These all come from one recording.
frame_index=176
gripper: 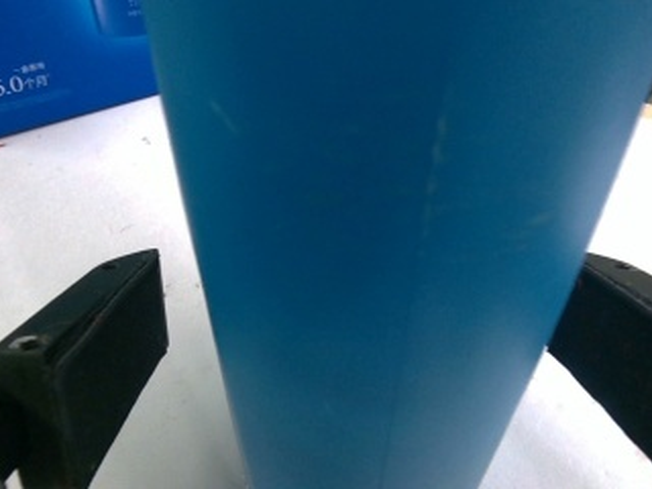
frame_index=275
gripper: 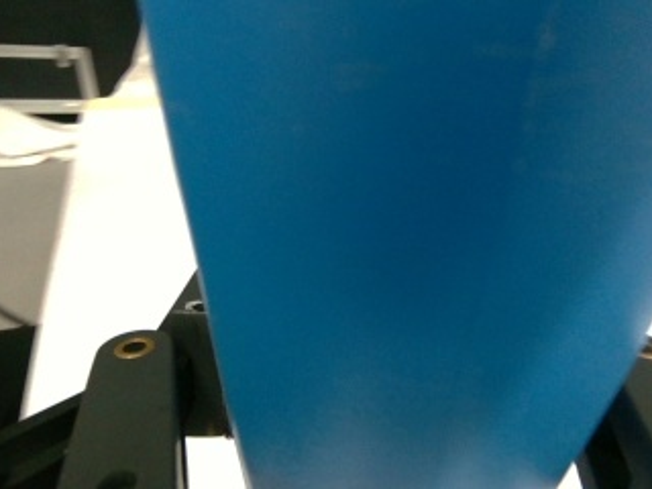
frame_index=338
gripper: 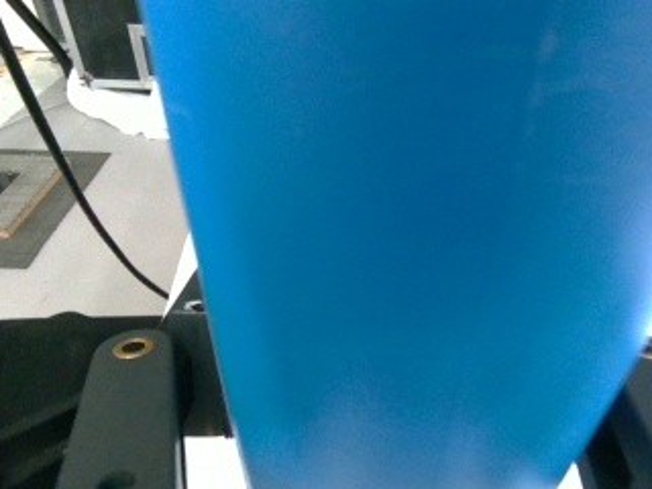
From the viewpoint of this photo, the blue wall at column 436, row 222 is 4.2 centimetres away.
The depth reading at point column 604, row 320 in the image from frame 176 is 8.3 centimetres.
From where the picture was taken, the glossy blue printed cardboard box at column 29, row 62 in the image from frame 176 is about 27.3 centimetres away.
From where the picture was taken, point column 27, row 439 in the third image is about 6.3 centimetres away.
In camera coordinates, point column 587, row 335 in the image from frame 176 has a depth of 8.7 centimetres.
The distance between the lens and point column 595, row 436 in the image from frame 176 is 14.1 centimetres.
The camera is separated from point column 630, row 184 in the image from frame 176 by 25.1 centimetres.
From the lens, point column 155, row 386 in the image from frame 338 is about 6.6 centimetres away.
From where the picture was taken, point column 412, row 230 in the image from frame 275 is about 4.3 centimetres away.
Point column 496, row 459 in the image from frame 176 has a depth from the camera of 13.5 centimetres.
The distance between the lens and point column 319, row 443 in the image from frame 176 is 6.8 centimetres.
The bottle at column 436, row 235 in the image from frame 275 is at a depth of 4.3 centimetres.
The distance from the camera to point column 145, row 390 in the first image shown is 15.0 centimetres.
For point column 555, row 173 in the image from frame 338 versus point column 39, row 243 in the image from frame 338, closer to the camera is point column 555, row 173 in the image from frame 338.
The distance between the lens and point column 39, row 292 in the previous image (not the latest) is 118.0 centimetres.
